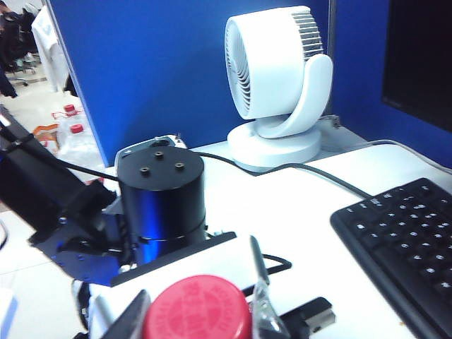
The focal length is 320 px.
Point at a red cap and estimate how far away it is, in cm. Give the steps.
Location: (203, 306)
Opposite edges: (150, 307), (248, 307)
Apparent size = 248 − 150 = 98 px
Real size ≈ 2.6 cm
Distance from the camera = focal length × real size ÷ apparent size = 320 × 2.6 ÷ 98 = 8.5 cm
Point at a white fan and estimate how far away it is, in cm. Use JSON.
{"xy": [280, 70], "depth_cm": 56.1}
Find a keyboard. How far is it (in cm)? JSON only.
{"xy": [396, 232], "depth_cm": 38.4}
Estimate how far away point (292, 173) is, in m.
0.564
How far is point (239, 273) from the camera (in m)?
0.143
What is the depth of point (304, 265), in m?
0.388
